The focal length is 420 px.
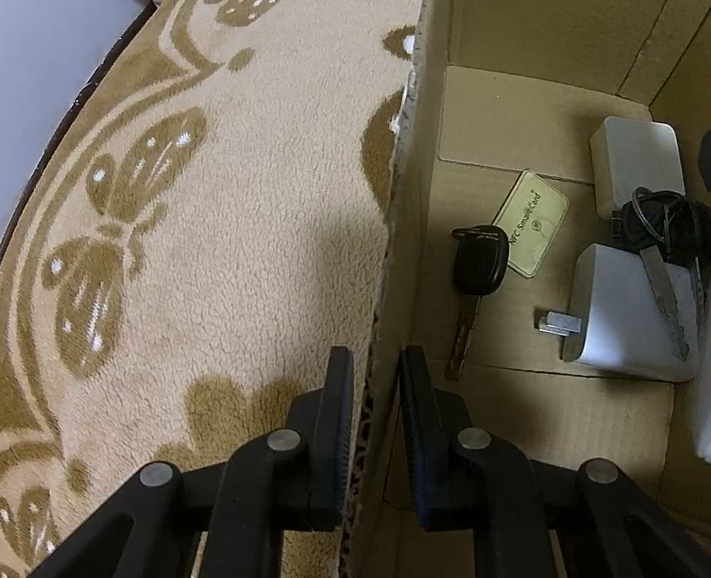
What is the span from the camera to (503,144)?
7.75 inches

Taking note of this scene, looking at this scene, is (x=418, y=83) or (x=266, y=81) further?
(x=266, y=81)

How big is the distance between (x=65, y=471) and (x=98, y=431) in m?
0.051

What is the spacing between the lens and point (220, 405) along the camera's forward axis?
7.60 inches

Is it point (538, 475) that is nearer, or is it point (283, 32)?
point (538, 475)

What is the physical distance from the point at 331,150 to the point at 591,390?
0.180m

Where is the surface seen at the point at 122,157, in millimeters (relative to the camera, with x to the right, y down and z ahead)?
(-177, -94, 266)

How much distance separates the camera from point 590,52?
17.1 cm

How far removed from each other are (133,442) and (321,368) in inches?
4.74

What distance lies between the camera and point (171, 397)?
20.0 centimetres

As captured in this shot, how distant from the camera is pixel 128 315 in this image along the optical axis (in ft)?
0.724

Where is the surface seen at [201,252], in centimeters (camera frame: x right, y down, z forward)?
(-8.5, -1.9, 21.9)

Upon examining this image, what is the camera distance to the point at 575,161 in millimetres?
189

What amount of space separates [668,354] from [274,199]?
207mm

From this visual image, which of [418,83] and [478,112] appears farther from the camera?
[478,112]

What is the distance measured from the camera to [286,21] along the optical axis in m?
0.267

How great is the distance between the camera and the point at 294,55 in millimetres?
250

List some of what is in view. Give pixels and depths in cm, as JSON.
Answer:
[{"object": "carpet", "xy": [220, 231], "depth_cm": 22.0}, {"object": "black car key", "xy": [479, 272], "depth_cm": 17.1}, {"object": "pale card", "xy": [536, 231], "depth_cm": 18.3}]
